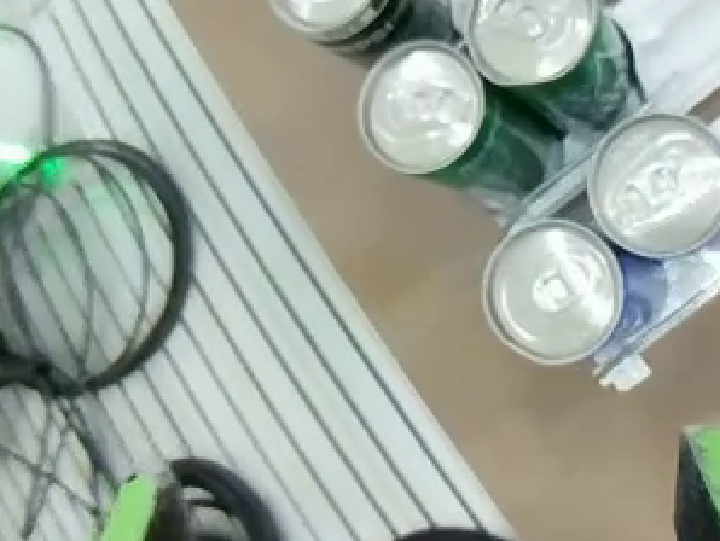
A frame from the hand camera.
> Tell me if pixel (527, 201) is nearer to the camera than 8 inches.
no
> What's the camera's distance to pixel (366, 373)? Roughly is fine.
~25 inches
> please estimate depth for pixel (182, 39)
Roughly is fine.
~29 inches
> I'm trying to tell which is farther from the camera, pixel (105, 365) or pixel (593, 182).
pixel (105, 365)
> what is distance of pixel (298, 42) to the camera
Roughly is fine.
~20 inches
